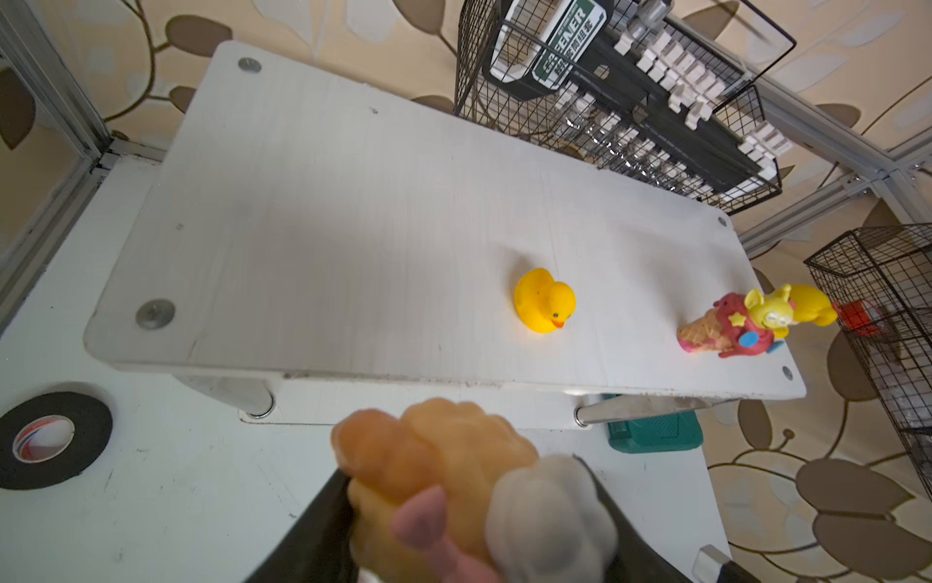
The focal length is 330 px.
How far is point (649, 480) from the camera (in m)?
0.594
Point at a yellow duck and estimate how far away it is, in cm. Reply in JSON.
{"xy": [545, 298], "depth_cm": 19.3}
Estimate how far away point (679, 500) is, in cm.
60.1
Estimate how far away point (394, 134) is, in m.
0.229
